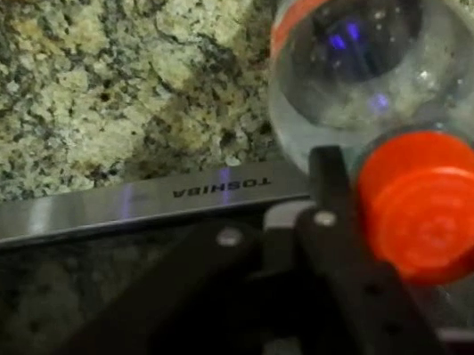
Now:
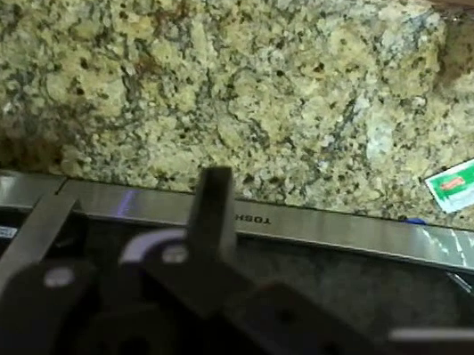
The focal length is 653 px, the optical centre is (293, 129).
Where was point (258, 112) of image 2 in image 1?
[206, 20]
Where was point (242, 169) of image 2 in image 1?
[213, 124]
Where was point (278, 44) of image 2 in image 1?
out of view
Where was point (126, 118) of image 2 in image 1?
[10, 93]
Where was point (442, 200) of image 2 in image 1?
out of view
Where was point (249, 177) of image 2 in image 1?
[228, 134]
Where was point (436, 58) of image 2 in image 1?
out of view
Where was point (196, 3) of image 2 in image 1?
out of view
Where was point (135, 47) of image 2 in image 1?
out of view
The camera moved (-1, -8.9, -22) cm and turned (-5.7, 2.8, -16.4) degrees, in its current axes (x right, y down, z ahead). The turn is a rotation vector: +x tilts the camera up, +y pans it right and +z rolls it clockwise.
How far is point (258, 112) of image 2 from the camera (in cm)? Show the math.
Same point in image 1: (206, 20)
Lens distortion: small
Without the rotation = (206, 20) rotated by (5.7, -2.8, 16.4) degrees = (216, -74)
Shift in y = -74 − 112 = -186 px
Pixels from centre = -74 − 129 = -203 px
Depth = (focal length × move down − pixels from centre × move ahead) ÷ shift = (653 × (-8.9) − (-203) × (-22)) ÷ (-186) = (-5811.7 − 4466) ÷ (-186) = -10277.7 ÷ (-186) = 55.3 cm
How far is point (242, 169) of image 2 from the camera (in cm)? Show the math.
Same point in image 1: (213, 124)
Lens distortion: small
Without the rotation = (213, 124) rotated by (5.7, -2.8, 16.4) degrees = (194, 32)
Shift in y = 32 − 169 = -137 px
Pixels from centre = 32 − 129 = -97 px
Depth = (focal length × move down − pixels from centre × move ahead) ÷ shift = (653 × (-8.9) − (-97) × (-22)) ÷ (-137) = (-5811.7 − 2134) ÷ (-137) = -7945.7 ÷ (-137) = 58.0 cm
